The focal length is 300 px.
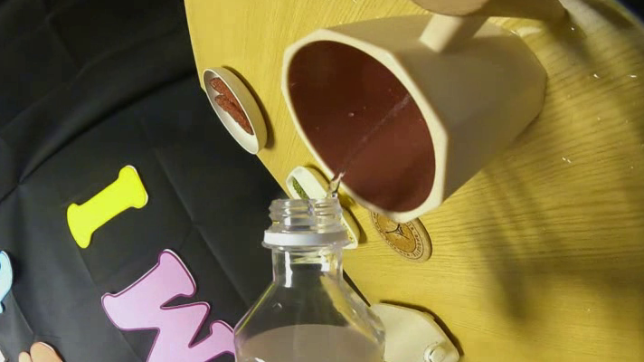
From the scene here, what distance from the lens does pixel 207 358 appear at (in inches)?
22.78

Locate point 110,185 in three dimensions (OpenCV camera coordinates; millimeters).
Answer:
(-644, -23, 751)

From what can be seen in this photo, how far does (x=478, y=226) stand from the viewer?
0.753 ft

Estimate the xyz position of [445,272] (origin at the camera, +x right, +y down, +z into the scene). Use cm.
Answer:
(14.4, 11.5, 30.6)

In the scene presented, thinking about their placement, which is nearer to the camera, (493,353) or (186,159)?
(493,353)

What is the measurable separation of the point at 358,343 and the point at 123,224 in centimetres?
84.6

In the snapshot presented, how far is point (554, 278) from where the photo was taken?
0.560 ft

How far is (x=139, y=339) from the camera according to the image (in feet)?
1.883

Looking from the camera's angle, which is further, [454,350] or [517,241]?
[454,350]

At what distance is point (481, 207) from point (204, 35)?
1.905ft

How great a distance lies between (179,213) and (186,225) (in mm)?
48

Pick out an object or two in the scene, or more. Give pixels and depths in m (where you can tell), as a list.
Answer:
- round wooden coaster [407,240]: 0.337 m
- clear uncapped bottle [309,361]
- light wood table [588,271]
- beige cup [416,110]

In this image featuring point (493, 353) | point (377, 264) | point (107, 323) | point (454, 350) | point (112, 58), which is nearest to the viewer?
point (493, 353)

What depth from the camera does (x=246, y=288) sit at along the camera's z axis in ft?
2.193

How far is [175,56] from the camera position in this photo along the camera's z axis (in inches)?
34.50

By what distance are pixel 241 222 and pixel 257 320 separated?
2.194 ft

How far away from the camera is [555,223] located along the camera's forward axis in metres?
0.158

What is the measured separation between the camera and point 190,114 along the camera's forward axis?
2.895 ft
